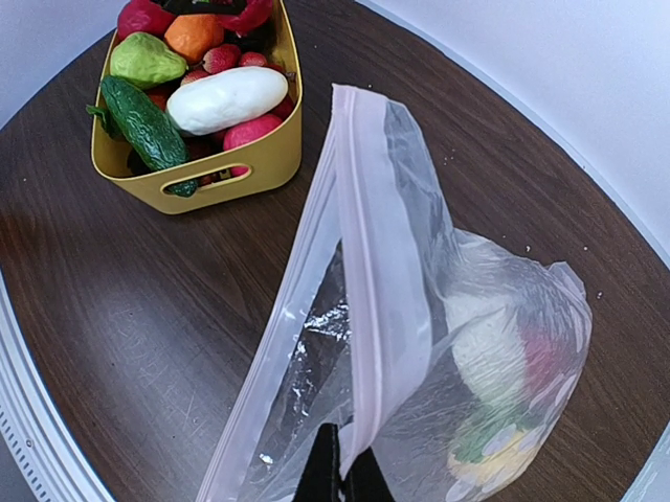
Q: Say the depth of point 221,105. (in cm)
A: About 29.0 cm from the camera.
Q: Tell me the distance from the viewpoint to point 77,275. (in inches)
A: 13.8 in.
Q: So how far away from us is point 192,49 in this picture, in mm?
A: Maybe 335 mm.
